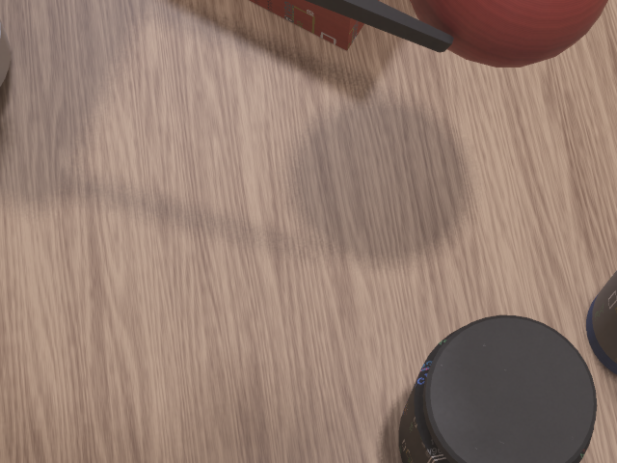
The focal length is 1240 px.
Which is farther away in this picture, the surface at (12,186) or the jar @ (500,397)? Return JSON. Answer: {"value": "surface at (12,186)"}
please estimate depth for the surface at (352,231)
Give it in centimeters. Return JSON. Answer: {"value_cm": 70.8}
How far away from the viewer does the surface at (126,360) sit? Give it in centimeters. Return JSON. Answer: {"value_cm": 67.8}
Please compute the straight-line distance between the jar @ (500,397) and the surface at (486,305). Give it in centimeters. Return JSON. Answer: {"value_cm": 13.4}
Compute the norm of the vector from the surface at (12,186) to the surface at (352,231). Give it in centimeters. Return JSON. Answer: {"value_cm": 19.7}
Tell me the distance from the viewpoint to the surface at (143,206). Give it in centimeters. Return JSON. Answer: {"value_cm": 71.0}
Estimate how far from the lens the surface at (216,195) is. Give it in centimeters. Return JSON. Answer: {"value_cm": 71.4}
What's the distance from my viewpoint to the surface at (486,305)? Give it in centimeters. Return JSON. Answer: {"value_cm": 69.4}
